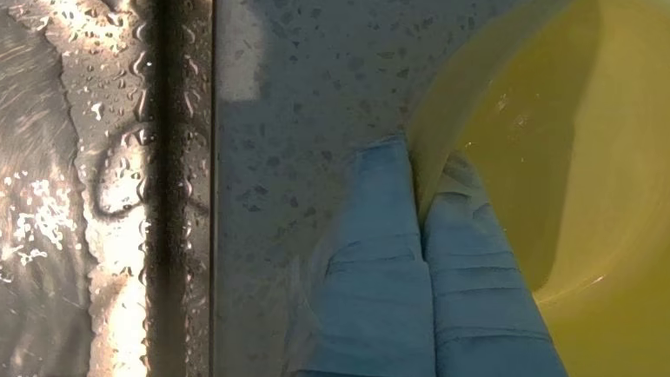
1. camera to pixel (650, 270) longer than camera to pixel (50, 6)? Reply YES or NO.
NO
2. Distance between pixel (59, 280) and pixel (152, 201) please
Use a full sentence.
Pixel (152, 201) lies at a distance from pixel (59, 280) of about 78 millimeters.
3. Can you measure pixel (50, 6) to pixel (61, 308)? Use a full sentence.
The actual distance between pixel (50, 6) and pixel (61, 308) is close to 191 millimeters.
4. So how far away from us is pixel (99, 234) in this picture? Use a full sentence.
The estimated depth of pixel (99, 234) from the camera is 372 millimeters.
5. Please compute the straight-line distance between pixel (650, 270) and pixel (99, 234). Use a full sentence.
Pixel (650, 270) and pixel (99, 234) sit about 321 millimeters from each other.
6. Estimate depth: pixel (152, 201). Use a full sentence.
Looking through the camera, pixel (152, 201) is about 373 millimeters away.
